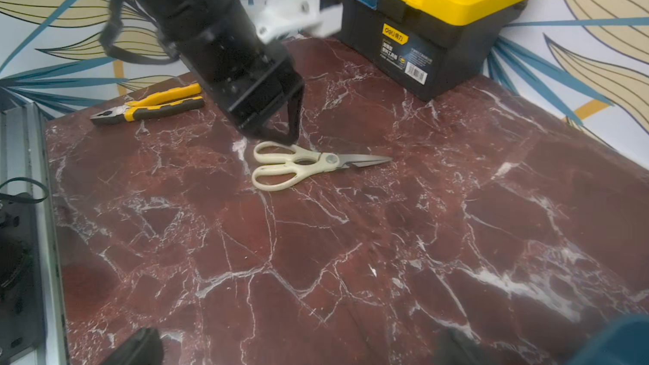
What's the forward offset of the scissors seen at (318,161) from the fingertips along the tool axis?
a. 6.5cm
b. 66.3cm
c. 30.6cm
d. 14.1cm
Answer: c
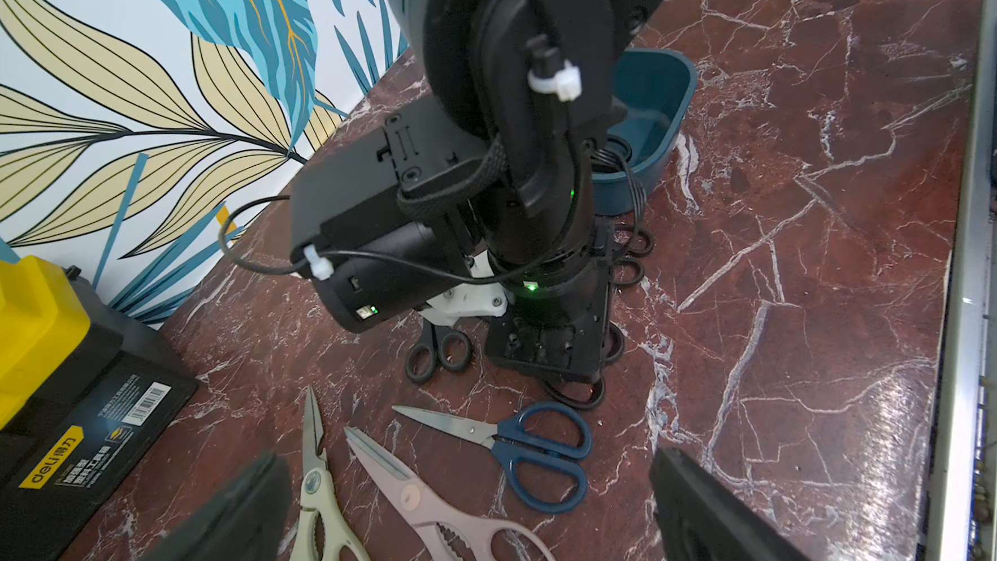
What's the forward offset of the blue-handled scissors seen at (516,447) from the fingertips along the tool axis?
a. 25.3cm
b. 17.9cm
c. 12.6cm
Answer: c
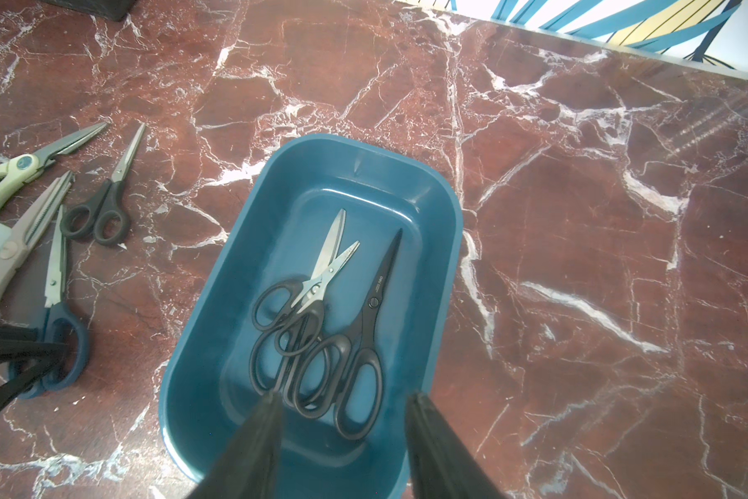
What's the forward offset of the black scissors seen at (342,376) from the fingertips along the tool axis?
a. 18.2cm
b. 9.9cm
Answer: b
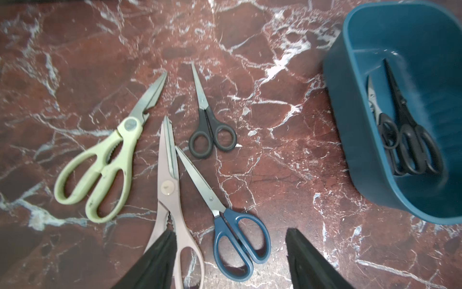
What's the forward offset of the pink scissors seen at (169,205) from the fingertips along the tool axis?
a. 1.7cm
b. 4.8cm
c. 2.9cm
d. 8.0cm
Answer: d
